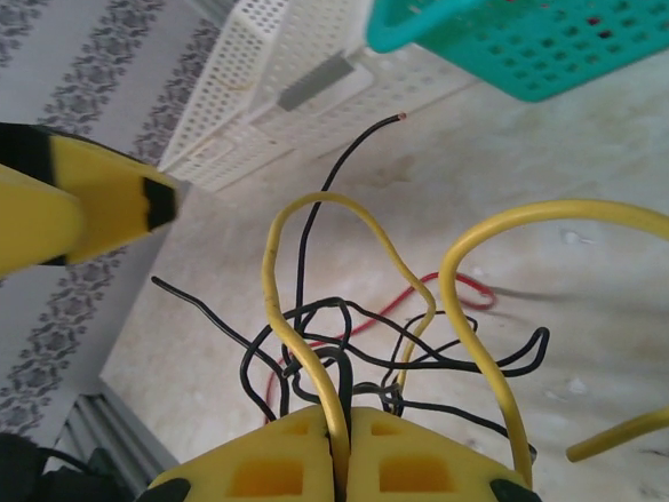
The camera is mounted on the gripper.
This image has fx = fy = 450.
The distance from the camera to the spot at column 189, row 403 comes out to 43.2 cm.
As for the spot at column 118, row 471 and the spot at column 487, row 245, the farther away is the spot at column 118, row 471.
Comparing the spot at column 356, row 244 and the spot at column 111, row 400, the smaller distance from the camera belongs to the spot at column 356, row 244.
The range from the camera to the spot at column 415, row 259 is 29.0 cm.
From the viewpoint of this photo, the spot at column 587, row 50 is 22.4 cm away.
